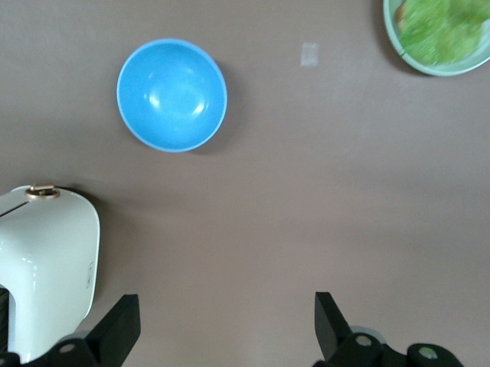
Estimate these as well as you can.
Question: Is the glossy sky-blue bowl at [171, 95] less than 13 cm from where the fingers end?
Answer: no

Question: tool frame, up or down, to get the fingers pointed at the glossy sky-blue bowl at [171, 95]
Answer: up

